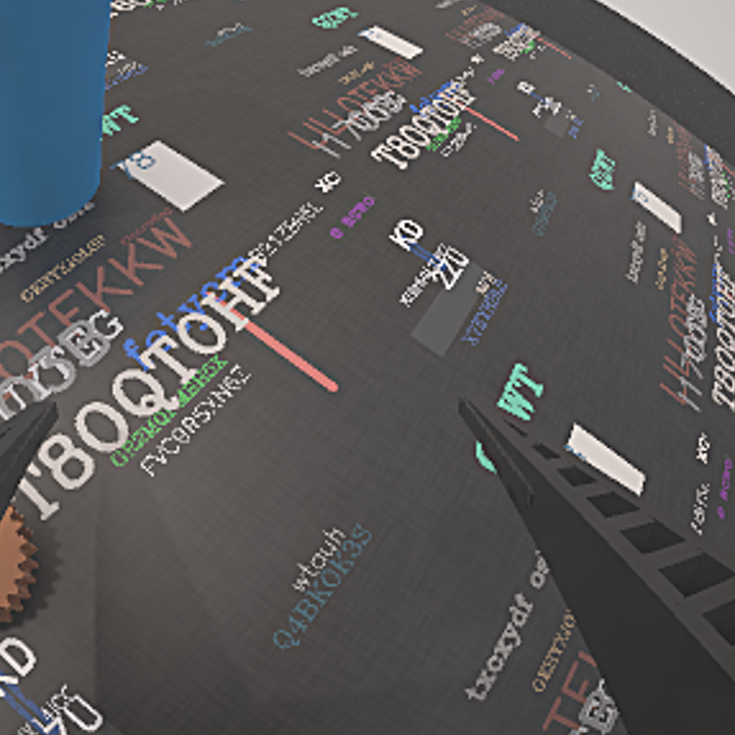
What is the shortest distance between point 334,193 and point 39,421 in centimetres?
14.3

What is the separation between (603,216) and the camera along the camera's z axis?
0.254 meters

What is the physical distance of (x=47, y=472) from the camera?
119 mm

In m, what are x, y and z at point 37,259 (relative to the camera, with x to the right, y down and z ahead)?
(-0.105, -0.032, 0.147)

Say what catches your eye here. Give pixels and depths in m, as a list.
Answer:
- cup (16, 21): 0.086 m

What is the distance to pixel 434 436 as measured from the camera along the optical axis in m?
0.161

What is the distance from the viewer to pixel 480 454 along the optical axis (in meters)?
0.163

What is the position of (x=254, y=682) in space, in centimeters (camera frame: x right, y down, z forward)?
(-2.3, 7.7, 11.3)

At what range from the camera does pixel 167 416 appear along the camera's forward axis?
0.454ft

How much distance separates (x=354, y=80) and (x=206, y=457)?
0.210 m

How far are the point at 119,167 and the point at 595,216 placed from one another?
22.4cm

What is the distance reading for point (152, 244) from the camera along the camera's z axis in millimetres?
164

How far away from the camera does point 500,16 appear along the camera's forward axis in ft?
1.245

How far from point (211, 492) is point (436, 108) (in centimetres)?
22.3

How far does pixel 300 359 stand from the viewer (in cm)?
16.0
